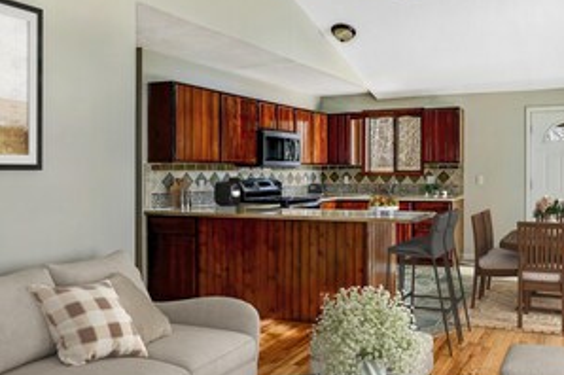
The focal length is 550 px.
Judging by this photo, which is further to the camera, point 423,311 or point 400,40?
point 400,40

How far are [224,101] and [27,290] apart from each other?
11.6 feet

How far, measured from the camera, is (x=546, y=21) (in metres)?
5.23

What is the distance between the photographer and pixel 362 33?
19.7 feet

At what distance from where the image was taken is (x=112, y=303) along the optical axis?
287 cm

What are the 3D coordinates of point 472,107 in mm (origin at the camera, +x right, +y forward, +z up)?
(2665, 7353, 1127)

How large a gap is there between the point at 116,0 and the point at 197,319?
1.99 m

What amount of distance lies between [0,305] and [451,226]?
3.02 metres

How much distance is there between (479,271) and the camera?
15.8 ft

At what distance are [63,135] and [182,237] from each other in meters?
2.14

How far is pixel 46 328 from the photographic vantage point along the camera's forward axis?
281 centimetres

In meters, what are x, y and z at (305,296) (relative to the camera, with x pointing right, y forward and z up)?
(0.23, 4.78, -0.91)

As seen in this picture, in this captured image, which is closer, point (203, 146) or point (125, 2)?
point (125, 2)

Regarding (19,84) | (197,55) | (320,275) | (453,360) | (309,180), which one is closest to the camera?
(19,84)

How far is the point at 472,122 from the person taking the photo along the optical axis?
24.1 feet

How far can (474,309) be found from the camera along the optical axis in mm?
4871

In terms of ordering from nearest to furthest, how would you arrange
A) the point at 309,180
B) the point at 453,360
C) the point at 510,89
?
the point at 453,360 < the point at 510,89 < the point at 309,180

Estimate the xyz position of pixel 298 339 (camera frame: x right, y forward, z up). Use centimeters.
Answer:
(16, 434, -116)

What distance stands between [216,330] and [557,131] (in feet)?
18.5

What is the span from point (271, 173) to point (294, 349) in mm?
3498

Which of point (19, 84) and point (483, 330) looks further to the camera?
point (483, 330)

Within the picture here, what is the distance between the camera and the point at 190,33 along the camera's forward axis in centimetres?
464

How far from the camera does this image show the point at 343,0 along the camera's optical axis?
17.8 ft
